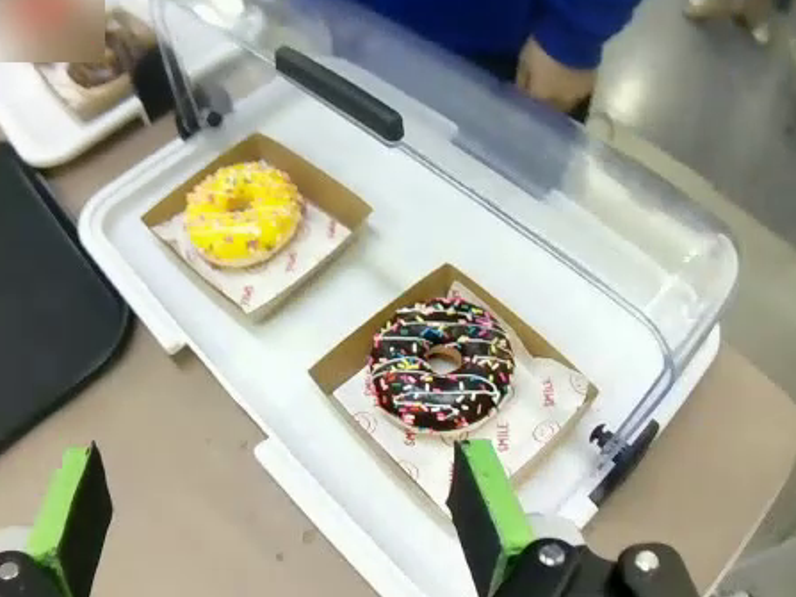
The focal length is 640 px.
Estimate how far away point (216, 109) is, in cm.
55.5
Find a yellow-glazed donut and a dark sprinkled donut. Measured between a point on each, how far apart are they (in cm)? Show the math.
Yellow-glazed donut: pixel (244, 209), depth ≈ 51.9 cm
Dark sprinkled donut: pixel (435, 401), depth ≈ 38.5 cm
Difference across the image ≈ 18.3 cm
Depth difference = 51.9 − 38.5 = 13.4 cm
Straight-line distance = √(difference across the image² + depth difference²) = √(18.3² + 13.4²) = 22.7 cm
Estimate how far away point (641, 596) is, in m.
0.076
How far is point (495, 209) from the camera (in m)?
0.287
